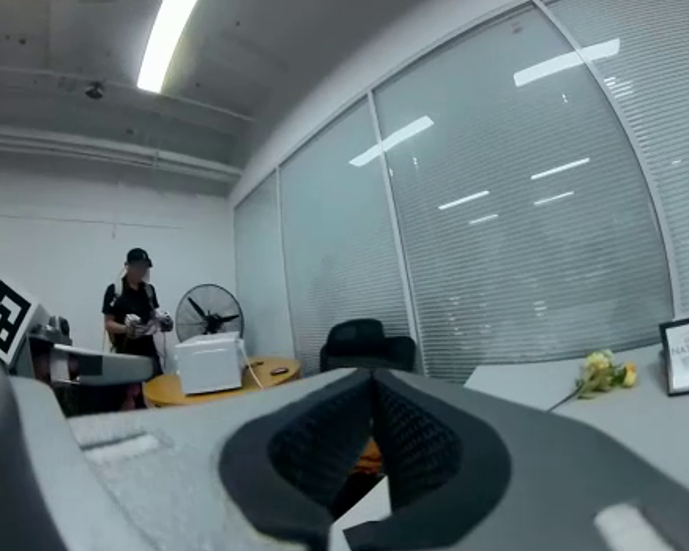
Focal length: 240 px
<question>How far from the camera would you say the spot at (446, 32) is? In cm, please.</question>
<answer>87.1 centimetres.</answer>
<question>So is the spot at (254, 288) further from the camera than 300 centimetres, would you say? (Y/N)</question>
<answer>N.</answer>
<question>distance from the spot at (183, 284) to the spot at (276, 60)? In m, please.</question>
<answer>2.641 metres.</answer>
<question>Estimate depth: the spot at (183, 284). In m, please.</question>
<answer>2.391 metres.</answer>
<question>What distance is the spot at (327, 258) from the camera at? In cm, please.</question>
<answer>157.9 centimetres.</answer>
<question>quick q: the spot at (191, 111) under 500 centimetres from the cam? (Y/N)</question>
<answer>Y.</answer>
